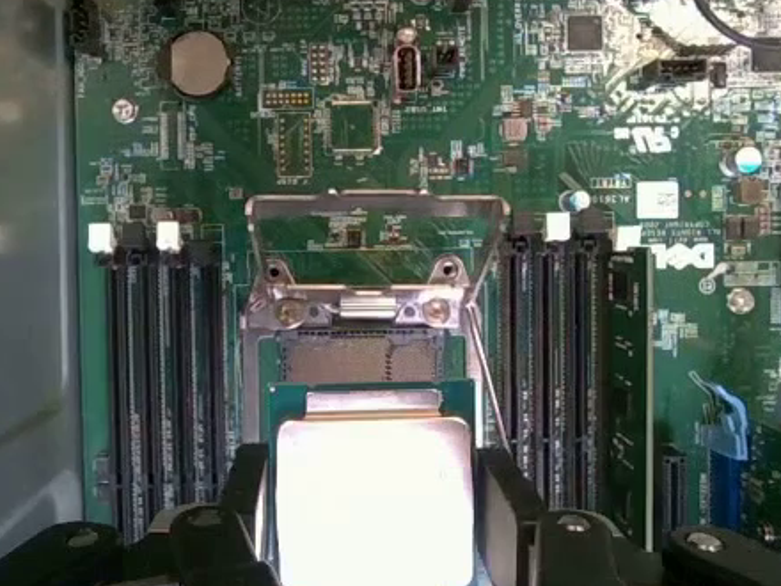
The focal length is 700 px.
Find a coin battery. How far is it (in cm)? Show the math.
Pixel: (196, 64)
Edge pixels: (157, 64), (231, 64)
Size in pixels = 231 - 157 = 74 px
True size ≈ 2.4 cm
Distance from the camera = focal length · true size / size in pixels = 700 · 2.4 / 74 = 22.7 cm
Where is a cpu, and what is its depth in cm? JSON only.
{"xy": [373, 517], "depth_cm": 13.3}
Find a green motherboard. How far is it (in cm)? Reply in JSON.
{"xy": [588, 132], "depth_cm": 22.1}
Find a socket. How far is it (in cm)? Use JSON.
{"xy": [366, 363], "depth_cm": 22.2}
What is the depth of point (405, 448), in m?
0.134
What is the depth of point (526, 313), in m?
0.220
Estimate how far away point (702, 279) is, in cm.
22.2
